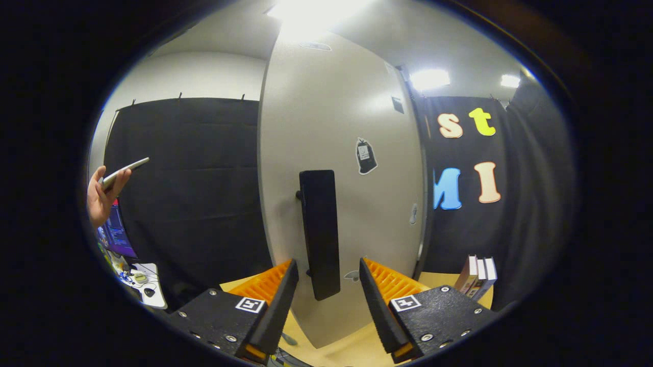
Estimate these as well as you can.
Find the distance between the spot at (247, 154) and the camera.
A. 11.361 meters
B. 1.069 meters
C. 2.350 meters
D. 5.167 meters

B

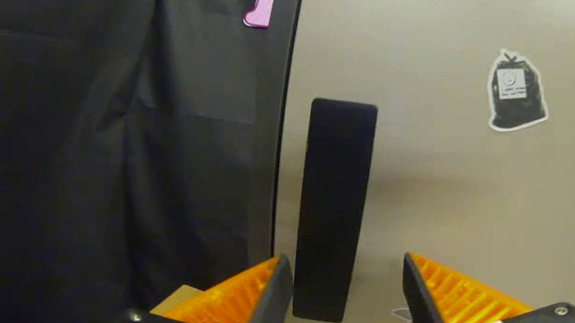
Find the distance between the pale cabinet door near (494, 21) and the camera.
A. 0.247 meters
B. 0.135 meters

B

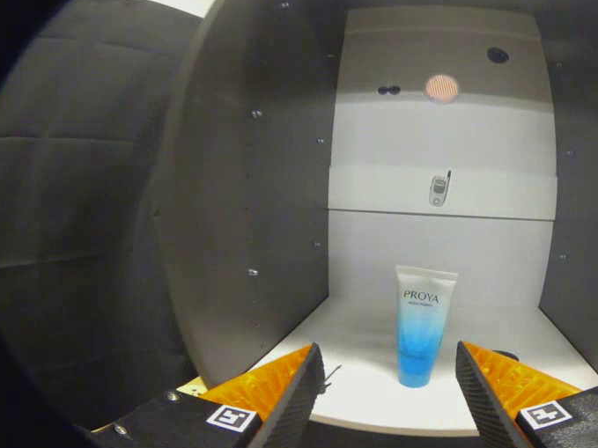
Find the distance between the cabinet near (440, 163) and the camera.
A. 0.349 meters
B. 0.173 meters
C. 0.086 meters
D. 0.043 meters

A

